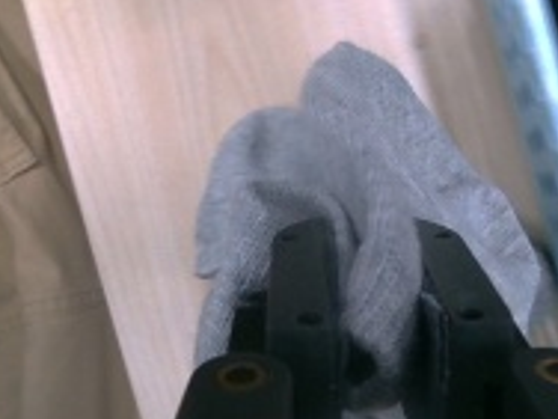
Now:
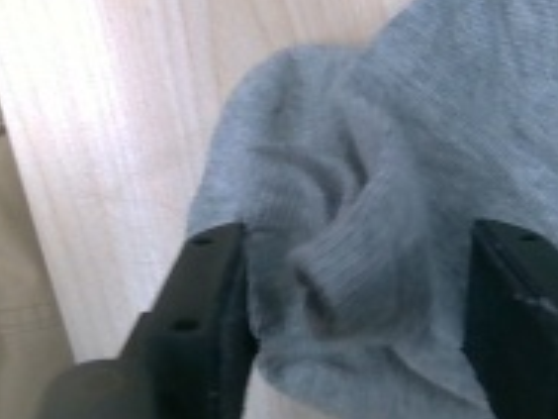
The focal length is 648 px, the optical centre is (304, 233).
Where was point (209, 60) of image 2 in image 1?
[208, 116]
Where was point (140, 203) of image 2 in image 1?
[161, 208]
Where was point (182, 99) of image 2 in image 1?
[190, 140]
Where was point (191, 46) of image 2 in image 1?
[196, 106]
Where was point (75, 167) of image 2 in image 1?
[115, 185]
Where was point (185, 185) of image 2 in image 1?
[191, 195]
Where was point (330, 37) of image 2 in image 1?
[285, 102]
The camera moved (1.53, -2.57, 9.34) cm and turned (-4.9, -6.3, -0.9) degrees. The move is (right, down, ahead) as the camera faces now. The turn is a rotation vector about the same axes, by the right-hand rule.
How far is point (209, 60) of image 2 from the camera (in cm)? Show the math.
In image 1: (208, 116)
Lens distortion: small
Corrected for the turn = (208, 116) rotated by (4.9, 6.3, 0.9) degrees = (281, 58)
Shift in x = 281 - 209 = 72 px
Pixels from centre = 281 - 304 = -23 px
Depth = (focal length * move right - pixels from centre * move ahead) / shift = (648 * 1.53 - (-23) * 9.34) / 72 = (991.44 - (-214.82)) / 72 = 1206.26 / 72 = 16.8 cm
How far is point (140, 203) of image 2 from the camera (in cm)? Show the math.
In image 1: (161, 208)
Lens distortion: small
Corrected for the turn = (161, 208) rotated by (4.9, 6.3, 0.9) degrees = (234, 151)
Shift in x = 234 - 140 = 94 px
Pixels from centre = 234 - 304 = -70 px
Depth = (focal length * move right - pixels from centre * move ahead) / shift = (648 * 1.53 - (-70) * 9.34) / 94 = (991.44 - (-653.8)) / 94 = 1645.24 / 94 = 17.5 cm
